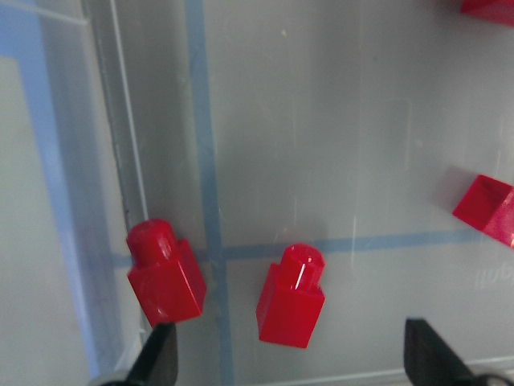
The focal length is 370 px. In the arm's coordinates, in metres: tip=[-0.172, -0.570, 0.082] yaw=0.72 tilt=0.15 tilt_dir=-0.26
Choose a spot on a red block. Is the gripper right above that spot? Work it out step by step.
Red block: at (291, 301)
Going straight down, the gripper lands at: (267, 251)
Gap right in the image ≈ 0.010 m
Gap up in the image ≈ -0.016 m
Image right, in the arm's axes = (cos(yaw), sin(yaw)) = (cos(0.72), sin(0.72)) = (0.752, 0.659)
Image up, in the arm's axes = (-sin(yaw), cos(yaw)) = (-0.659, 0.752)
Move = gap right × image right + gap up × image up = 0.010 × (0.752, 0.659) + (-0.016) × (-0.659, 0.752) = (0.018, -0.005) m
New position = tip + move = (-0.172, -0.570) + (0.018, -0.005) = (-0.154, -0.575) m
Length of the move = √(0.018² + (-0.005)²) = 0.019 m
Lined up (within 0.02 m)? 0.019 < 0.02, so yes
